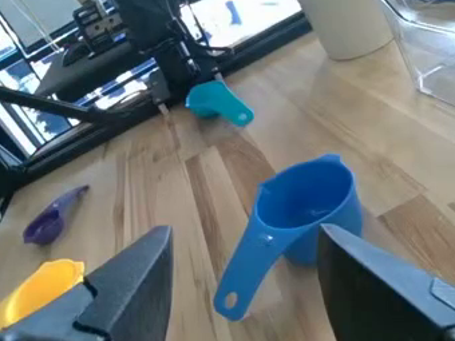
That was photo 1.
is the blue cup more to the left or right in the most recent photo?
right
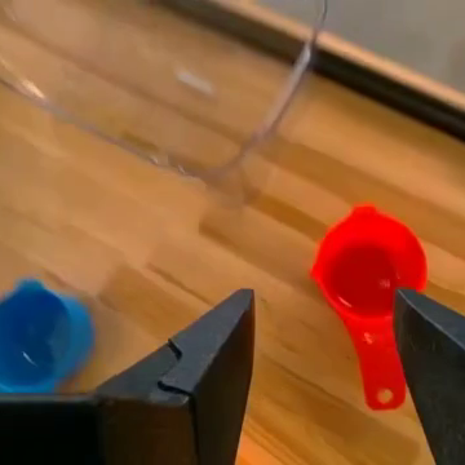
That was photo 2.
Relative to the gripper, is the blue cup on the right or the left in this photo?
left
